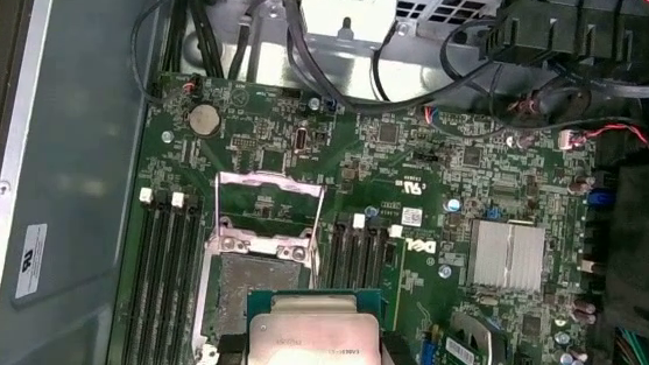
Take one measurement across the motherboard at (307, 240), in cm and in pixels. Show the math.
True span ≈ 30.3 cm
Opposite edges: (124, 237), (582, 246)
Span in pixels = √((582 - 124)² + (246 - 237)²) = 458 px
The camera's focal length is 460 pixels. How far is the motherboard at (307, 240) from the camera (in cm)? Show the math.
Depth = focal length × true span / span in pixels = 460 × 30.3 / 458 = 30.4 cm
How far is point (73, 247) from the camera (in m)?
0.233
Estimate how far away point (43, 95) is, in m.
0.178
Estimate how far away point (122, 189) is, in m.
0.294
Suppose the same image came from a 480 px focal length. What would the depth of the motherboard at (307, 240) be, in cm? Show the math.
Depth = focal length × true span / span in pixels = 480 × 30.3 / 458 = 31.8 cm
